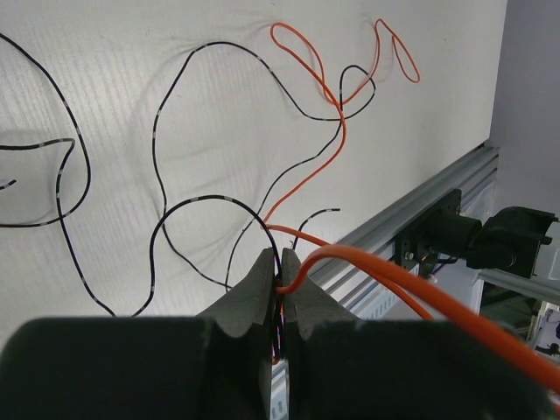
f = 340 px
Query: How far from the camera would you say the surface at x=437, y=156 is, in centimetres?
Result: about 50.6 cm
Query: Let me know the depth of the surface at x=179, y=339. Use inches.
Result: about 1.3 in
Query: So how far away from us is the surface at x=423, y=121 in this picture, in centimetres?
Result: about 45.2 cm
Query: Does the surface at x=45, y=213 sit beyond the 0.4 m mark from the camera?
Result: nope
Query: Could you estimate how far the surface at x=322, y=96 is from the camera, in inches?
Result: about 12.1 in
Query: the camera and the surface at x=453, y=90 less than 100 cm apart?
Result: yep
